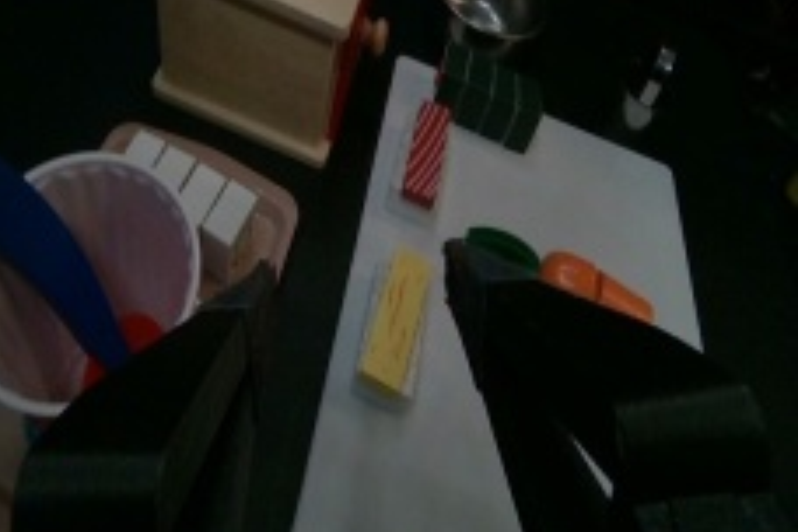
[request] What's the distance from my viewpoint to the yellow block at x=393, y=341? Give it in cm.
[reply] I'd say 33.3 cm.
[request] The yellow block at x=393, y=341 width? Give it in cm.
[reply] I'd estimate 2.6 cm.
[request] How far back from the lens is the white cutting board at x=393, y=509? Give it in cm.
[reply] The white cutting board at x=393, y=509 sits about 31.9 cm away.
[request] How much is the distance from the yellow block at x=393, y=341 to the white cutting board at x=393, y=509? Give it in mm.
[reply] 72 mm
